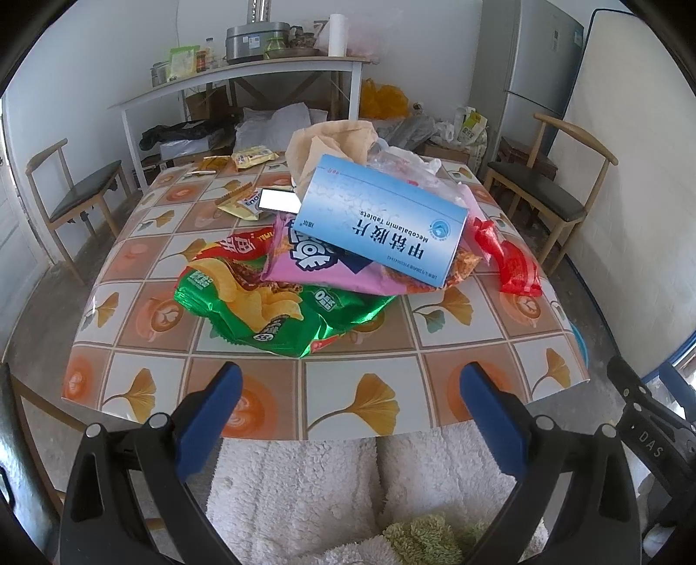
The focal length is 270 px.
How far is the spot at (x=309, y=201) from where the picture was taken? Tell me briefly.
208 millimeters or so.

Which lies at a shorter distance from the camera: the spot at (x=511, y=295) or the spot at (x=449, y=124)? Answer in a sentence.
The closer one is the spot at (x=511, y=295).

Camera-to-spot at (x=349, y=215) range? Answer in a sentence.
I'd say 206 millimeters.

